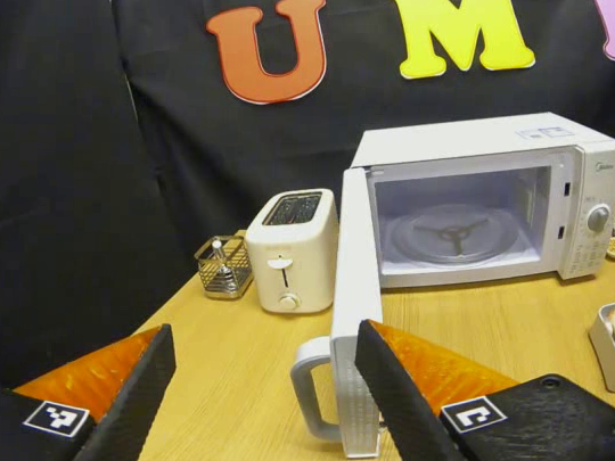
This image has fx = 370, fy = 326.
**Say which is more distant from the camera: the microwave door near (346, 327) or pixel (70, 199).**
pixel (70, 199)

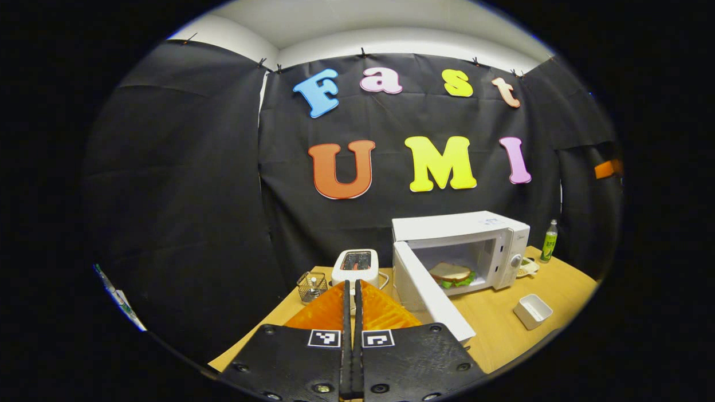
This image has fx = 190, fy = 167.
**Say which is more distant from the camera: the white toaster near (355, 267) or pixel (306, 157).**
pixel (306, 157)

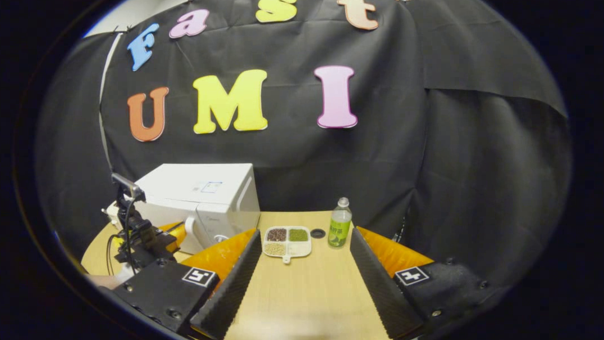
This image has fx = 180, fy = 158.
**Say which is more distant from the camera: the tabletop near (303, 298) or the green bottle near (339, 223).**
green bottle

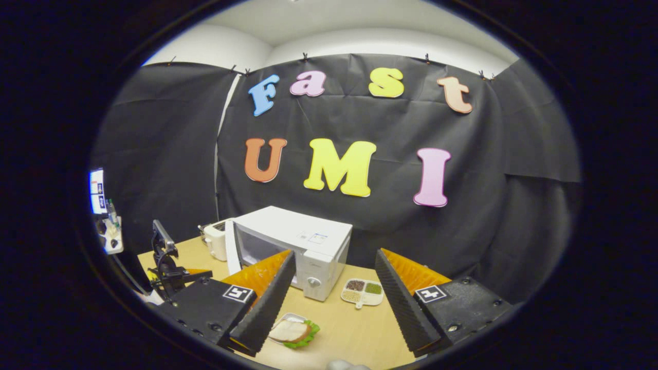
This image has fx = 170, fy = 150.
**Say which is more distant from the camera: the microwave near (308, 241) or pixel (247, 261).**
pixel (247, 261)

